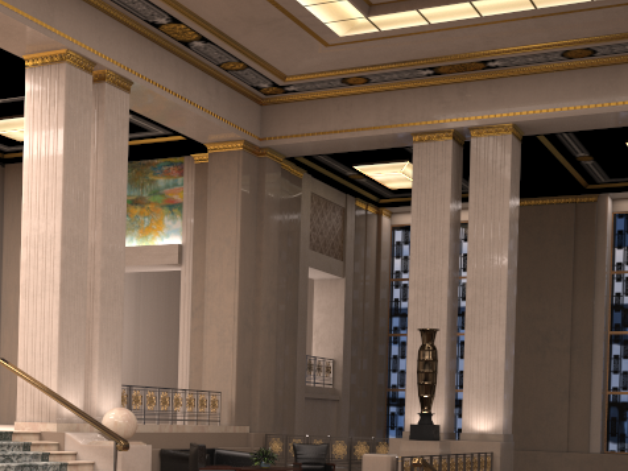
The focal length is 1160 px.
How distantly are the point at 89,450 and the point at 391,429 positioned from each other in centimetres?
1384

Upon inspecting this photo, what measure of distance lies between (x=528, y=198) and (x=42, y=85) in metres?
13.7

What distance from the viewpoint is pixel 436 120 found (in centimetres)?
2119

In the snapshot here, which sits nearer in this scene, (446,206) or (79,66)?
(79,66)

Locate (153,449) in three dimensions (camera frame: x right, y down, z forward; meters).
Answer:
(-2.54, 3.39, 18.27)

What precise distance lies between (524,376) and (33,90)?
1422 centimetres

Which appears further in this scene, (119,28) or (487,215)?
(487,215)

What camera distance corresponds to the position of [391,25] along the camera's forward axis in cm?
1886

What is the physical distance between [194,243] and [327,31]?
5.59m

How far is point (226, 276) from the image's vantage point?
21693 mm

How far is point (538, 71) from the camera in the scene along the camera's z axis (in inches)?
813

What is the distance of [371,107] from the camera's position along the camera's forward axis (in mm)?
21707

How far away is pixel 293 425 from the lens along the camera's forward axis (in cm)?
2367

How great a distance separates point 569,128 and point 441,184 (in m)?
2.30

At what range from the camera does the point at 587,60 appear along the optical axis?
66.7ft

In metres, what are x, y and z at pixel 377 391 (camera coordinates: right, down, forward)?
(1.55, 3.72, 28.06)

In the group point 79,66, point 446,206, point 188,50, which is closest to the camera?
point 79,66

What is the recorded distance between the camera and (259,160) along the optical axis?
2259 centimetres

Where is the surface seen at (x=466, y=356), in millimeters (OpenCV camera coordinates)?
(2625, 2108, 20491)

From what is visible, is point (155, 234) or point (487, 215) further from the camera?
point (155, 234)

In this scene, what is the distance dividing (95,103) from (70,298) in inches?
122

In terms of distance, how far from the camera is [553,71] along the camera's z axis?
2055 cm

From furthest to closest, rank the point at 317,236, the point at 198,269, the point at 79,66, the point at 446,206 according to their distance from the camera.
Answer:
the point at 317,236
the point at 198,269
the point at 446,206
the point at 79,66
